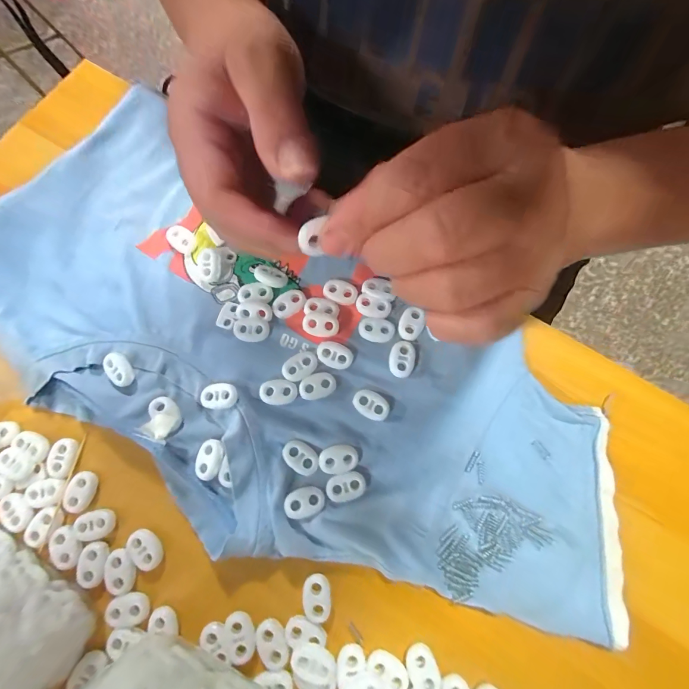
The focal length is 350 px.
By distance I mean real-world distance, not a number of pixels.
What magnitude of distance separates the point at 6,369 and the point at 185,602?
0.570 feet

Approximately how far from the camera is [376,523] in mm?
191

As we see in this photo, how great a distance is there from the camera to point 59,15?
1012mm

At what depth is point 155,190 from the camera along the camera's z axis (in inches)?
9.87

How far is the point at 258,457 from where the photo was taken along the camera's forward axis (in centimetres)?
20.2

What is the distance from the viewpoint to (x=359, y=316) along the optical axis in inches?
8.87

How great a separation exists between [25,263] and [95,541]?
0.181 m

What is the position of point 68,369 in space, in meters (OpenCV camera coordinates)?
(-0.170, 0.015, 0.215)

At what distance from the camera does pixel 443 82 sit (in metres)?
0.193

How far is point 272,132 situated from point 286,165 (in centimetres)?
1.4

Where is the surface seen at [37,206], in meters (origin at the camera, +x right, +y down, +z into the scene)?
(-0.208, -0.093, 0.237)

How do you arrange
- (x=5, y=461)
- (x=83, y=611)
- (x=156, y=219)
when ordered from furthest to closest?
(x=156, y=219) > (x=5, y=461) > (x=83, y=611)

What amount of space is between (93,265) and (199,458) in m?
0.148

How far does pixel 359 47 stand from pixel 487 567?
294mm

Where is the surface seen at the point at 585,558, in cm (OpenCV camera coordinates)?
(12.8, 11.4, 18.6)

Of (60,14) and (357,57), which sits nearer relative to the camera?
(357,57)

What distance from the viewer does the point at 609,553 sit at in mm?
185

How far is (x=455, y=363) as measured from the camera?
215mm

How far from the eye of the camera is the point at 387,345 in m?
0.218

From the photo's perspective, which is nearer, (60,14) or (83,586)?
(83,586)

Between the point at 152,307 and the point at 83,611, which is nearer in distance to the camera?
the point at 83,611

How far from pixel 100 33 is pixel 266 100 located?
55.44 inches

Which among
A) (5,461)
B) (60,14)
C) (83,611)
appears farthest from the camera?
(60,14)
